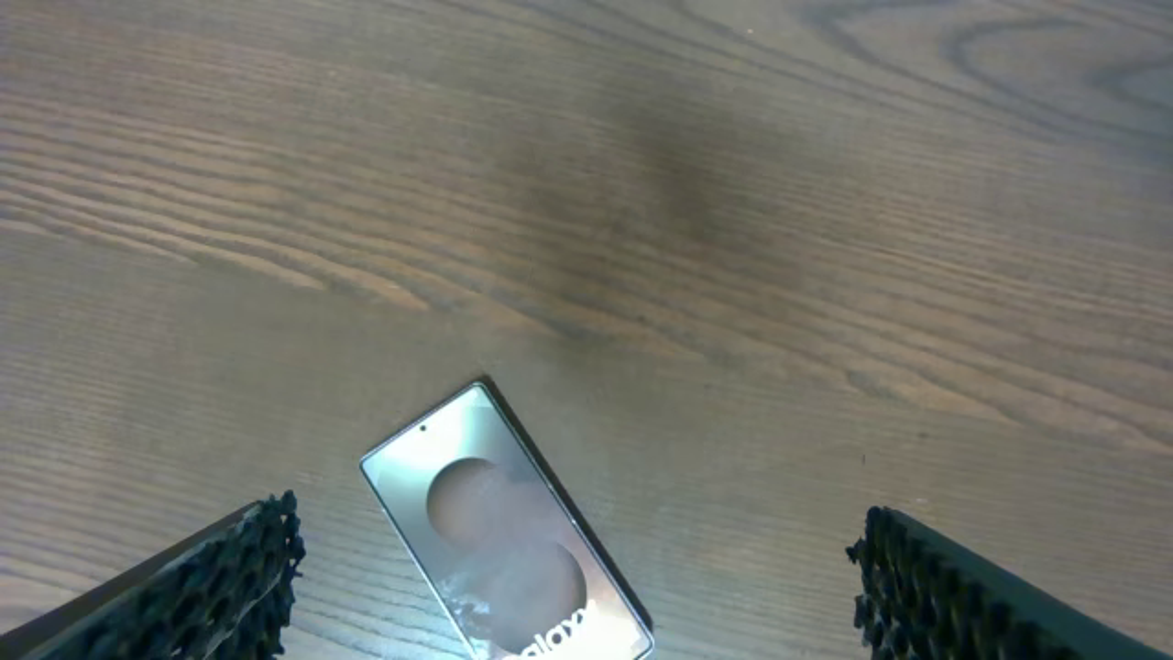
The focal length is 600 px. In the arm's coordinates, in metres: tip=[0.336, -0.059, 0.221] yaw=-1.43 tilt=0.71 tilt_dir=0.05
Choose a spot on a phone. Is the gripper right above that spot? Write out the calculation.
Phone: at (532, 589)
Where the gripper would land: (555, 501)
Gap right in the image ≈ -0.010 m
Gap up in the image ≈ -0.044 m
Image right, in the arm's axes = (cos(yaw), sin(yaw)) = (cos(-1.43), sin(-1.43)) = (0.140, -0.990)
Image up, in the arm's axes = (-sin(yaw), cos(yaw)) = (0.990, 0.140)
Move = gap right * image right + gap up * image up = -0.010 * (0.140, -0.990) + (-0.044) * (0.990, 0.140) = (-0.045, 0.004) m
Target = tip + move = (0.336, -0.059) + (-0.045, 0.004) = (0.291, -0.055) m
Length of the move = sqrt((-0.045)^2 + 0.004^2) = 0.045 m
Lined up (within 0.02 m)? 0.045 >= 0.02, so no
